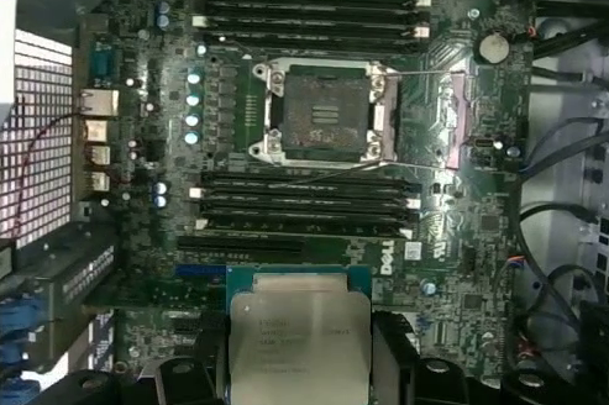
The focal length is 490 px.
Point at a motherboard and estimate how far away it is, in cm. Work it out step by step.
Pixel: (273, 121)
Endpoints: (86, 172), (510, 185)
Size in pixels = √((510 − 86)² + (185 − 172)²) = 424 px
Real size ≈ 29.7 cm
Depth = focal length × real size ÷ size in pixels = 490 × 29.7 ÷ 424 = 34.3 cm
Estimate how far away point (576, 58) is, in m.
0.358
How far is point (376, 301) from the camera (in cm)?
35.3
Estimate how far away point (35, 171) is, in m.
0.262
